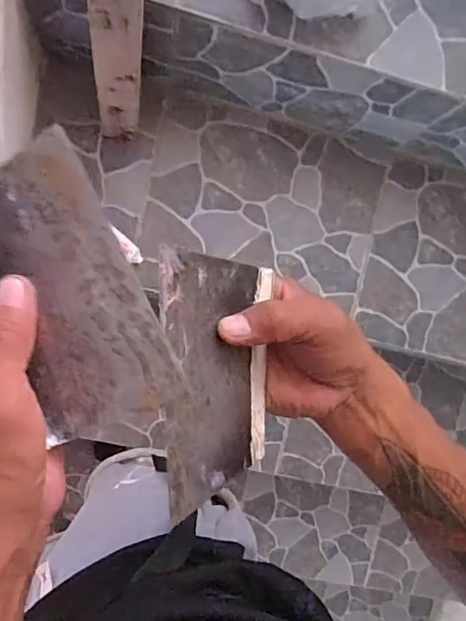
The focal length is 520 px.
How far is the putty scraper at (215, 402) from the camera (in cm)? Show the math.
Opposite edges: (182, 249), (182, 521)
Physical span ≈ 15.0 cm
Span in the image = 521 − 249 = 272 px
Depth = focal length × physical span ÷ span in the image = 520 × 15.0 ÷ 272 = 28.7 cm
